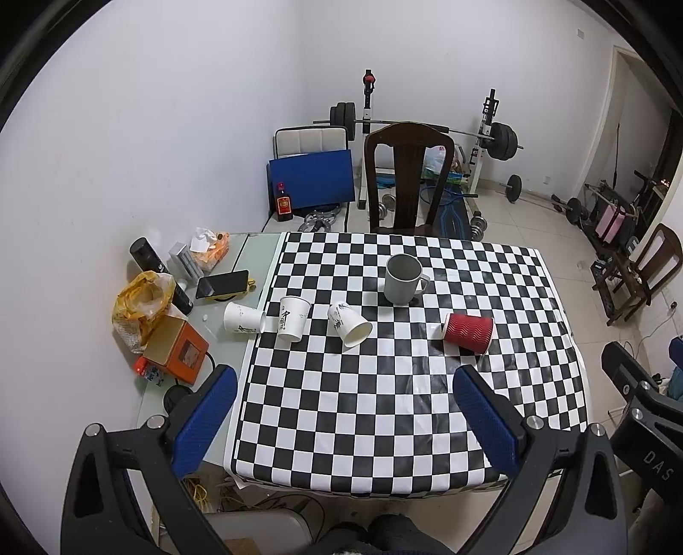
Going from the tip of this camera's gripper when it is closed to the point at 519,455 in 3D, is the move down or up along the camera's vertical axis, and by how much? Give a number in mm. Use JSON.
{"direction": "down", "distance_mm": 22}

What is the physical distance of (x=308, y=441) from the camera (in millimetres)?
456

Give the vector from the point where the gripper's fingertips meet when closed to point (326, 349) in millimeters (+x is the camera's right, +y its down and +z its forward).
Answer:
(-36, 104, 451)

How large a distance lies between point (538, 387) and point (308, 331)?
23.55 inches

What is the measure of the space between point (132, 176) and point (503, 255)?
108.6 cm

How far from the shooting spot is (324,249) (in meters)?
0.777

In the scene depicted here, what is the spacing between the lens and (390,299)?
0.647 metres

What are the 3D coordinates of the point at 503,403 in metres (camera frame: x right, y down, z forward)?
(0.063, 0.045, 0.082)

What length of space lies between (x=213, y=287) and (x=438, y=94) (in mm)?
2276

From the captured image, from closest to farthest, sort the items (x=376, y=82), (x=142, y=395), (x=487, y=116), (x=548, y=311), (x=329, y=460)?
(x=329, y=460) < (x=142, y=395) < (x=548, y=311) < (x=487, y=116) < (x=376, y=82)

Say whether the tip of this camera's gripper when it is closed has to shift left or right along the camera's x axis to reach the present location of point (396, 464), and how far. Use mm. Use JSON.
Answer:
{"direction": "right", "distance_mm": 105}

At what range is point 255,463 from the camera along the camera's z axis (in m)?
0.422

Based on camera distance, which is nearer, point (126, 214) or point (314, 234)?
point (126, 214)

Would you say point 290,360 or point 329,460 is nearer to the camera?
point 329,460

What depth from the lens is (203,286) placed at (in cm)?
67.8

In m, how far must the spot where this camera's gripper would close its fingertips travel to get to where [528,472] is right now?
0.101

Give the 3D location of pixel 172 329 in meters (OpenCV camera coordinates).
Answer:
(-0.373, 0.091, 0.481)

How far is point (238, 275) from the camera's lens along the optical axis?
2.293 feet

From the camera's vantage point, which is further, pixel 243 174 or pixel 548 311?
pixel 243 174

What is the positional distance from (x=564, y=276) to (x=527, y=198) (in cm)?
114.4

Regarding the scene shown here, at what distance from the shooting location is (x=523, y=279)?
2.240ft

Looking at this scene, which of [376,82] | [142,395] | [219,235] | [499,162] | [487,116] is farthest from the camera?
[499,162]

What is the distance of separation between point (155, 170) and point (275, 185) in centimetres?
84.5

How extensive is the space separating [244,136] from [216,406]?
3.815 ft

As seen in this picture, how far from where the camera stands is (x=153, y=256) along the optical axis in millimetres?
489

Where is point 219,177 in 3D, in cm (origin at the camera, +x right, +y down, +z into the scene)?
(-45.5, -40.6, 82.7)

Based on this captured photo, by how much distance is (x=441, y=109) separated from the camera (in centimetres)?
179.4
